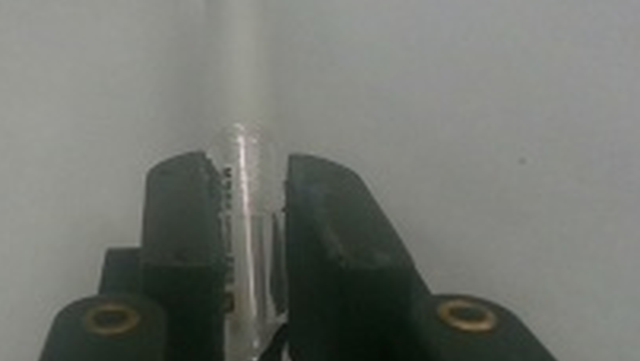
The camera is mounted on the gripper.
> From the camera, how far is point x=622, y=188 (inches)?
5.8 inches
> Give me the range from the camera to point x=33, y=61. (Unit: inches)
5.5 inches
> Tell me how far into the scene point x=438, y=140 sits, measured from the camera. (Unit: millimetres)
145 millimetres
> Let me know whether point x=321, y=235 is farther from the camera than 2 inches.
yes
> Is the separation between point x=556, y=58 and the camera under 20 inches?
yes
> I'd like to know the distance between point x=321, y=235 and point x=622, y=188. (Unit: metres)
0.085 metres
